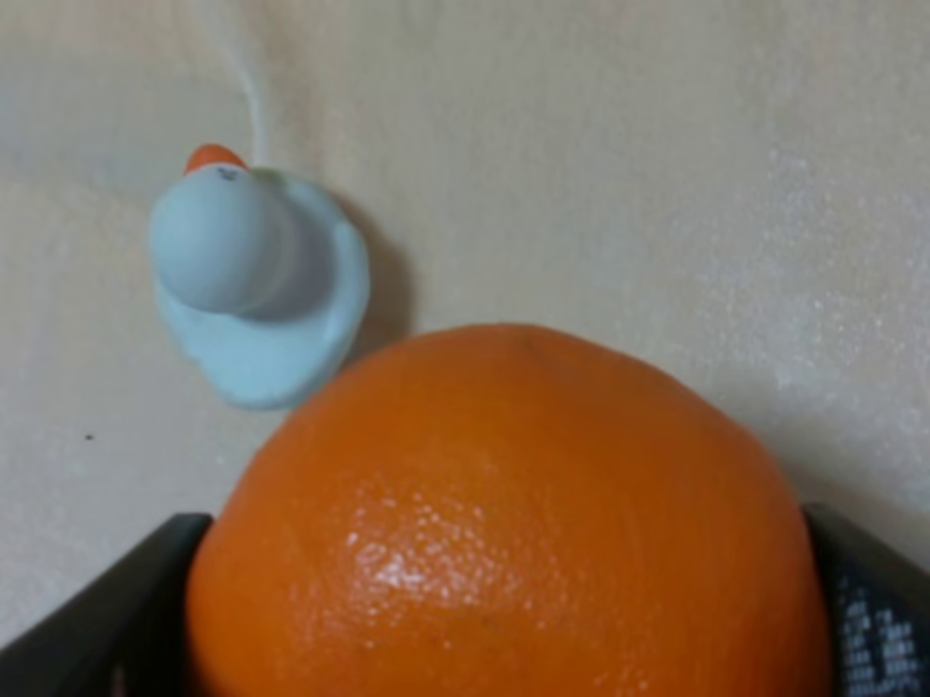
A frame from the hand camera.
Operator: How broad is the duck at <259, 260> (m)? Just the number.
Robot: 0.045
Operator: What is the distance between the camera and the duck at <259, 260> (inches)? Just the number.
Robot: 6.6
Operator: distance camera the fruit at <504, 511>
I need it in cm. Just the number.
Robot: 7.9
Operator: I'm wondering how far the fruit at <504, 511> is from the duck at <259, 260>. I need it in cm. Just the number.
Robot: 10.3
